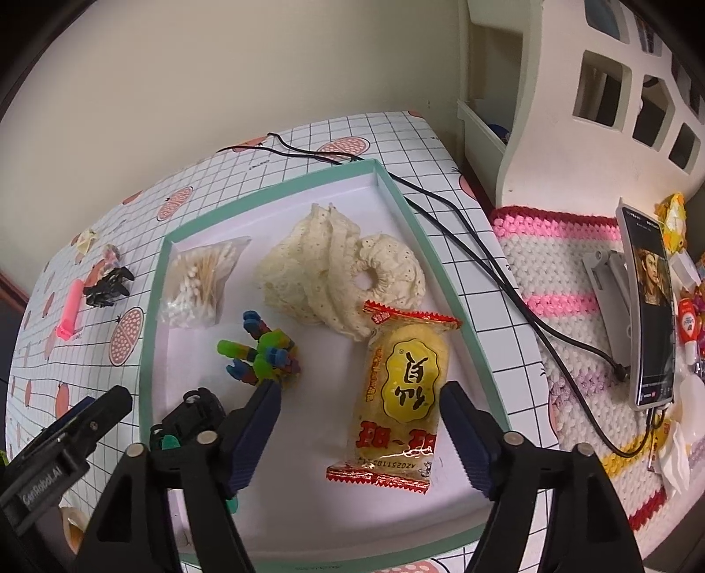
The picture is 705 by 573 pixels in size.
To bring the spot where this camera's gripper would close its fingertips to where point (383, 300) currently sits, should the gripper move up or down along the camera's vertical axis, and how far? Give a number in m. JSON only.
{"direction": "up", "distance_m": 0.043}

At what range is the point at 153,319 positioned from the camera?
0.611ft

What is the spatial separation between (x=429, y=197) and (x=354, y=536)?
27.6 centimetres

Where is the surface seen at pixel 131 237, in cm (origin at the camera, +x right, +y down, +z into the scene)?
(-35.8, -11.6, 30.5)

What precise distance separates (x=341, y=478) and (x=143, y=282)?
0.301 metres

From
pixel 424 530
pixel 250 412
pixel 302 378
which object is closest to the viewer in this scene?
pixel 250 412

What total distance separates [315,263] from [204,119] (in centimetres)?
44.4

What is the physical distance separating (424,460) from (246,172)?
1.229 feet

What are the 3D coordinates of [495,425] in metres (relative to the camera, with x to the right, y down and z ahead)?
(0.047, 0.039, 0.078)

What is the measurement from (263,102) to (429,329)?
46.2 centimetres

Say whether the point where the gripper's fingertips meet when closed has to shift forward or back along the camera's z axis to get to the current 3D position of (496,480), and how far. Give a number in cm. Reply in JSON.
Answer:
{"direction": "back", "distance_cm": 7.0}

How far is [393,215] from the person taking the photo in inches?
8.66

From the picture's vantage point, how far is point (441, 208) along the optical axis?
226 mm

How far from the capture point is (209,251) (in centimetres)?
20.2

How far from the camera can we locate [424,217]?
0.736 ft

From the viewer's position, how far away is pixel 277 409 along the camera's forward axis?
102 mm

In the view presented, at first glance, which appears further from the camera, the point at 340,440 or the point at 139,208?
the point at 139,208

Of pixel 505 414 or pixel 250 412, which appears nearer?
pixel 250 412

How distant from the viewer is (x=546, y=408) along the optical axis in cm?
13.8

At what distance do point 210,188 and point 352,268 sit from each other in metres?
0.290

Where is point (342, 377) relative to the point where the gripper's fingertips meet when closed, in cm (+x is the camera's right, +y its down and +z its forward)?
(-1.1, 0.5, 3.7)

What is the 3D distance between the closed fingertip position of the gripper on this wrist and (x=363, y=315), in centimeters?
4.2

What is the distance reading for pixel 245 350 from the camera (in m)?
0.143

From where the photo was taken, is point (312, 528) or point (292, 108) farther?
point (292, 108)

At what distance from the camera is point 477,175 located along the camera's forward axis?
14.97 inches

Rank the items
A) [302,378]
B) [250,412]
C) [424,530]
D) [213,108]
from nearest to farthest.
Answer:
[250,412]
[424,530]
[302,378]
[213,108]

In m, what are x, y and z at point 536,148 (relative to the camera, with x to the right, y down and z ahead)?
(0.142, -0.129, 0.151)
